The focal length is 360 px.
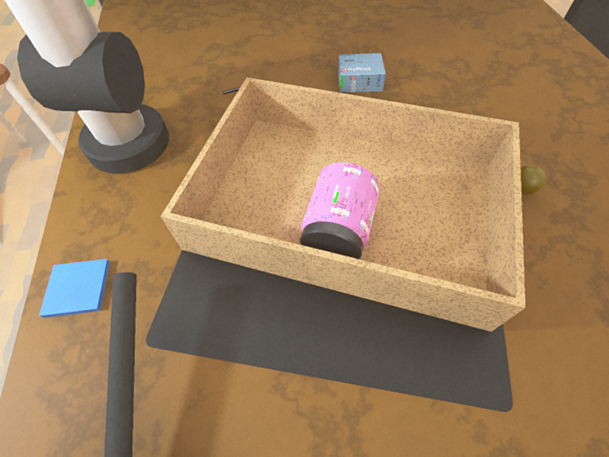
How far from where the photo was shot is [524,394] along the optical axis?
0.358 m

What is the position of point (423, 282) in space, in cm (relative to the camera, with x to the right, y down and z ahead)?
(11.6, 5.2, 34.5)

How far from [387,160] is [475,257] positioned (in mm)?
186

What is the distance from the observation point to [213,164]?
1.549 feet

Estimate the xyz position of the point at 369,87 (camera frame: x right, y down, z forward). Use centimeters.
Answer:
(11.2, -24.3, 61.4)

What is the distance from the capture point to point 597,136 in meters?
0.550

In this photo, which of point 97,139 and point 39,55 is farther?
point 97,139

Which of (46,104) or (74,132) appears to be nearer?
(46,104)

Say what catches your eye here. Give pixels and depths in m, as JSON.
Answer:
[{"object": "ball", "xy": [531, 179], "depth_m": 0.463}, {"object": "box", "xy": [361, 72], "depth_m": 0.595}, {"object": "jar", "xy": [341, 210], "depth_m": 0.385}, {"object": "tile", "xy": [75, 289], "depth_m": 0.424}]

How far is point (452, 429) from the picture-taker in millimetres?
344

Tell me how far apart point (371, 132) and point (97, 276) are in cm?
42.0

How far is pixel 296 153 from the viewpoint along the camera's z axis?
1.773 feet

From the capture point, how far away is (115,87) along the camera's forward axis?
43.4 centimetres

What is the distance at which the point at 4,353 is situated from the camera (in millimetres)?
1060

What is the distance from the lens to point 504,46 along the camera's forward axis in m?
0.685

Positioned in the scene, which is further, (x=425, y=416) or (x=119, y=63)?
(x=119, y=63)

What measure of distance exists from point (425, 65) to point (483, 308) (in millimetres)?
489

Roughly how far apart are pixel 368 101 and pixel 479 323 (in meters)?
0.315
